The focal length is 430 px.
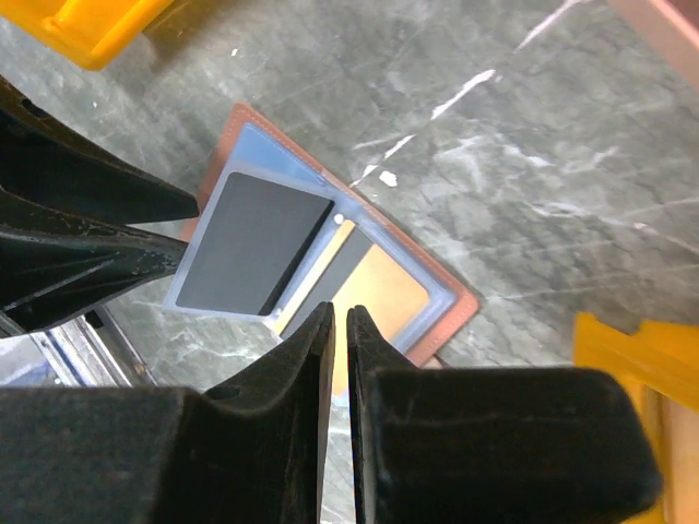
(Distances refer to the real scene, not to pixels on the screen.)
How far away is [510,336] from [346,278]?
8.5cm

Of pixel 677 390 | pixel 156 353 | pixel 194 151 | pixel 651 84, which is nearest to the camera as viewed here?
pixel 677 390

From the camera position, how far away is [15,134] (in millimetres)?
165

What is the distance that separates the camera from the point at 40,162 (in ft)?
0.582

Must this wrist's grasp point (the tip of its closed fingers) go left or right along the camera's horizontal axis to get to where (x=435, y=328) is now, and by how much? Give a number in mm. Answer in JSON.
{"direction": "right", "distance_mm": 41}

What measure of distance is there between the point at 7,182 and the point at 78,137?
3.5 centimetres

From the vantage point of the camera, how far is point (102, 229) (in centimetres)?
17.5

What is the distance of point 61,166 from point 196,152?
3.15 inches

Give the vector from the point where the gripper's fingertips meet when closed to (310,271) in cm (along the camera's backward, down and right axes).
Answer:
(-8.5, -1.0, -2.2)

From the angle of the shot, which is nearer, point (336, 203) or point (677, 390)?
point (677, 390)

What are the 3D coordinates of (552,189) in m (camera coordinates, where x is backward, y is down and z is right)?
(-0.175, -0.028, 0.080)

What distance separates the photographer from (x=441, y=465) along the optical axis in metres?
0.030

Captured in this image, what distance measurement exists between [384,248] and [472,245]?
1.63 inches

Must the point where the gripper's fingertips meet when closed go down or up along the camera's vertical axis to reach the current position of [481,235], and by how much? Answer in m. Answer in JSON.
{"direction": "up", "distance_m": 0.027}

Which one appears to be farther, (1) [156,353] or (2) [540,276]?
(1) [156,353]

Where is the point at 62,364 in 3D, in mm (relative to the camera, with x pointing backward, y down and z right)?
(-388, 96, -270)

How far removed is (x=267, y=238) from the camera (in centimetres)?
21.4

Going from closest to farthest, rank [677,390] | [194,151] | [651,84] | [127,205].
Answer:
[677,390] < [651,84] < [127,205] < [194,151]

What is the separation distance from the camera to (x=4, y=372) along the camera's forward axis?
1.504ft

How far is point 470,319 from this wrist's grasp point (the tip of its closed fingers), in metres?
0.082

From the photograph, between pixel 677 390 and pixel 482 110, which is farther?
pixel 482 110

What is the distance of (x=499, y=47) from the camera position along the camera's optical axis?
16.9 cm

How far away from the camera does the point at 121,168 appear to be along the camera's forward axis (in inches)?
7.62

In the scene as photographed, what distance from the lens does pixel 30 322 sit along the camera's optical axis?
0.623 ft

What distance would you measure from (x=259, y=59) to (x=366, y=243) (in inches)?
4.25

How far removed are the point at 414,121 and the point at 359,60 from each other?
1.49 inches

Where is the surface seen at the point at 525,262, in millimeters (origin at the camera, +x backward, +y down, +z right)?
(-188, 2, 74)
